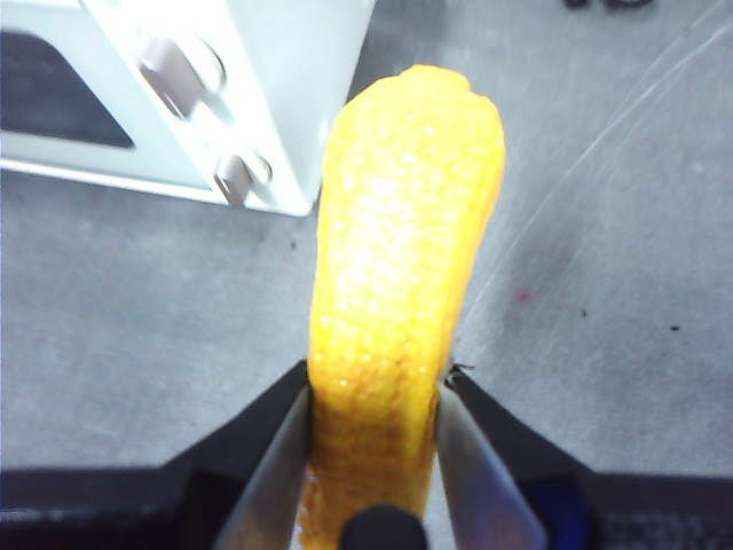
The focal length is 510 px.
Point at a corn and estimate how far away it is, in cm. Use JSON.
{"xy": [414, 165], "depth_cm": 11.9}
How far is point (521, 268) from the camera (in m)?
0.34
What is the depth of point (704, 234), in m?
0.34
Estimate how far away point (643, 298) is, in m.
0.33
